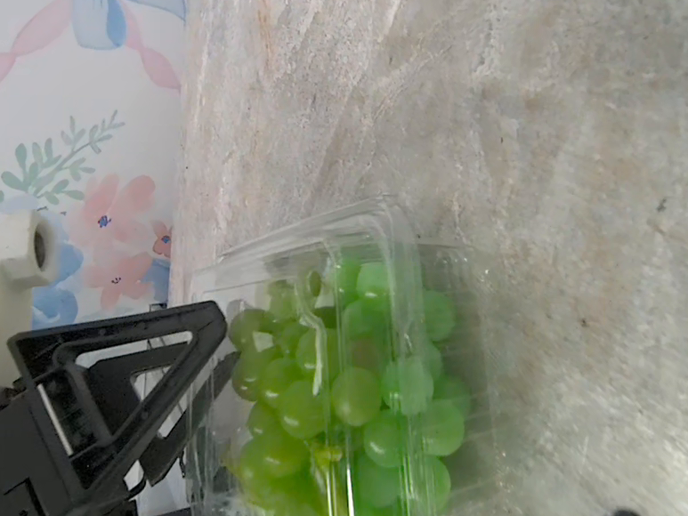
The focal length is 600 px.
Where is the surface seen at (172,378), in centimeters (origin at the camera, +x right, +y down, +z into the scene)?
(-7.5, 4.8, 27.4)

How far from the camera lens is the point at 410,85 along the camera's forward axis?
272 millimetres

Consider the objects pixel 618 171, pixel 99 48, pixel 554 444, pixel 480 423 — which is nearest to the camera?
pixel 618 171

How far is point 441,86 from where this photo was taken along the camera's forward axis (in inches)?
9.97

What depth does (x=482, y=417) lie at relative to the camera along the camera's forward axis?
0.243 m

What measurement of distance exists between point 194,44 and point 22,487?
42.7cm

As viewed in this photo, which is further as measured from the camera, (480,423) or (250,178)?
(250,178)

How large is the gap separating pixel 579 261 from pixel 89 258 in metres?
0.606

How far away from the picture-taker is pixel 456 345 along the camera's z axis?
253 mm

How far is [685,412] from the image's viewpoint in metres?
0.169

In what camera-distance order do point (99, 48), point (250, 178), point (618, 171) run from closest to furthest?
point (618, 171) → point (250, 178) → point (99, 48)

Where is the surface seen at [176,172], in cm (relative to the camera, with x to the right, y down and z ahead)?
(-17.9, -8.8, 64.8)

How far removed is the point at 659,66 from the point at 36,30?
59.3 centimetres

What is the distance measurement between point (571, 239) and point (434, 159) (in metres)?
0.080

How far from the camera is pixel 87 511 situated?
0.318ft

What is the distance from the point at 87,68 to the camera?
2.022 ft

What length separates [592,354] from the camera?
19.6cm

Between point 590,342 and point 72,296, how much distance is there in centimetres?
62.5

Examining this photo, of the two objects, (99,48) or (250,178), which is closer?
(250,178)

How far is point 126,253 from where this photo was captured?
700 mm

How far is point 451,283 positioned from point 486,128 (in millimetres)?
63

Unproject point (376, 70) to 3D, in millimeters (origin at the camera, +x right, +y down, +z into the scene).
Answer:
(16, -89, 297)

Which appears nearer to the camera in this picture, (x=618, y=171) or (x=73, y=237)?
(x=618, y=171)
